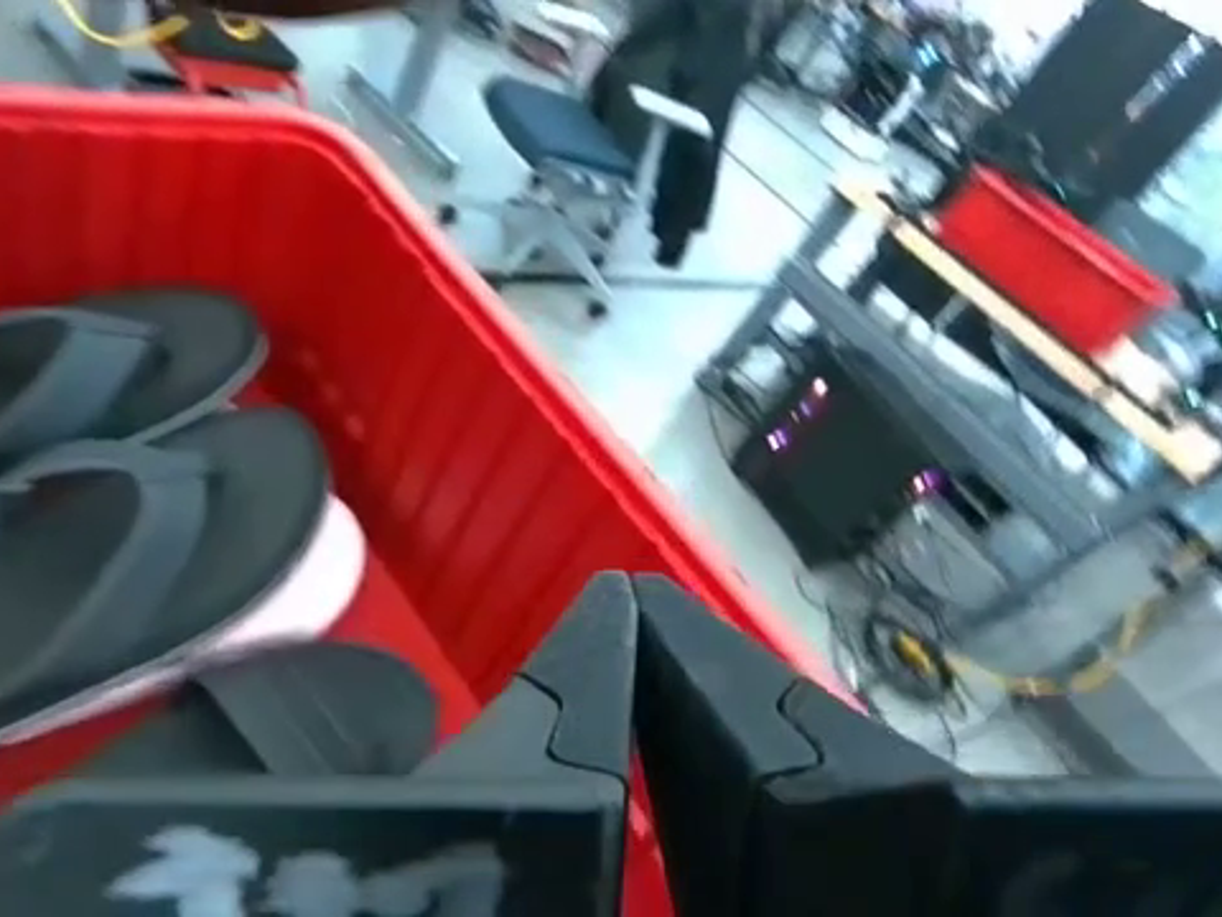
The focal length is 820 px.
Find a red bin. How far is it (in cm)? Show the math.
Position in the image: (1019, 240)
Endpoints: (953, 196), (1135, 327)
Size in pixels = √((1135 − 953)² + (327 − 196)²) = 224 px
Real size ≈ 58.9 cm
Distance from the camera = focal length × real size / size in pixels = 820 × 58.9 / 224 = 215.6 cm
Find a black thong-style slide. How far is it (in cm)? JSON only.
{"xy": [24, 380], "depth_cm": 38.9}
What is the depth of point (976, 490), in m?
2.450
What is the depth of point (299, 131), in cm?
48.3
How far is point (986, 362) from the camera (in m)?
3.988
